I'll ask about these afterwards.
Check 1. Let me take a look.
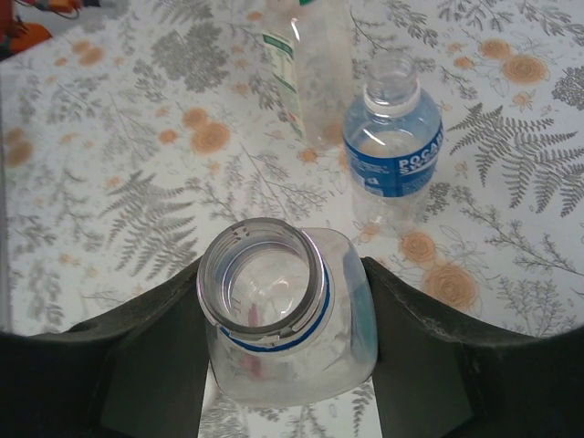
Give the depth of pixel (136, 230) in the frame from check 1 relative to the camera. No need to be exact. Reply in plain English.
I'd say 37 centimeters.

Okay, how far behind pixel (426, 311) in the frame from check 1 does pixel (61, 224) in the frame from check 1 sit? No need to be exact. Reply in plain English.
Around 31 centimeters, I think.

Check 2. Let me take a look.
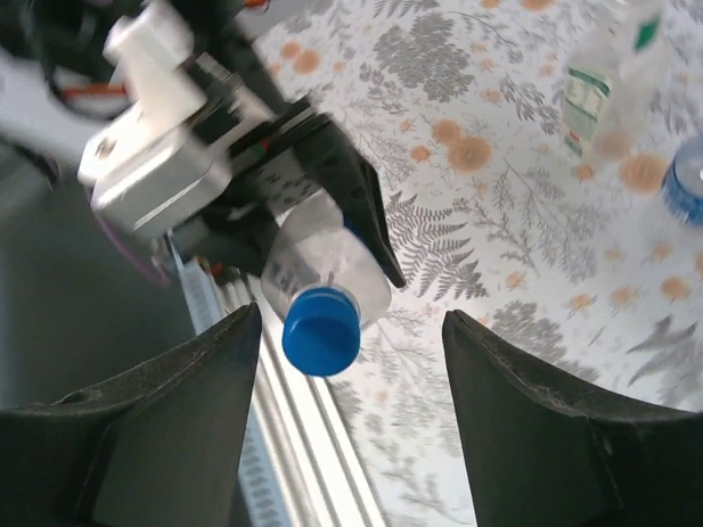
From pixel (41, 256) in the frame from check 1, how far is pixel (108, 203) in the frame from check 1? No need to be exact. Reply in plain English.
Approximately 9 centimeters.

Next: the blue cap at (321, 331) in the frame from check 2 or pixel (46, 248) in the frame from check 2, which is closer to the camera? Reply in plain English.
That's the blue cap at (321, 331) in the frame from check 2.

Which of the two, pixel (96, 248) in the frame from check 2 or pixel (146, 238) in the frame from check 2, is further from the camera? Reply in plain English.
That's pixel (96, 248) in the frame from check 2.

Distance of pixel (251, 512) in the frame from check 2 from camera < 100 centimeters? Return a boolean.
true

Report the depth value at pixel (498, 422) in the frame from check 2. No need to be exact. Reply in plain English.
Somewhere near 9 centimeters.

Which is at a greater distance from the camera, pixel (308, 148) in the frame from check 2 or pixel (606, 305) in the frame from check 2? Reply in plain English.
Pixel (606, 305) in the frame from check 2 is deeper.

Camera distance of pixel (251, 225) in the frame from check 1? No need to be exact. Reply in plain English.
About 12 centimeters from the camera.

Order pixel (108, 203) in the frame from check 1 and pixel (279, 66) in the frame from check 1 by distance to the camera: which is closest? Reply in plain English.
Pixel (279, 66) in the frame from check 1 is closest.

